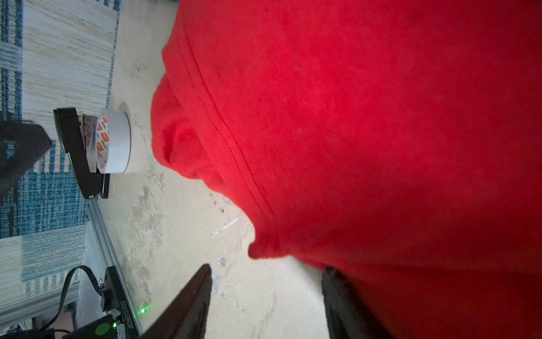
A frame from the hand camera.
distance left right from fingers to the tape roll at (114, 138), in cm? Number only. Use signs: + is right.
-21.3

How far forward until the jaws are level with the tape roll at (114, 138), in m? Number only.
0.197

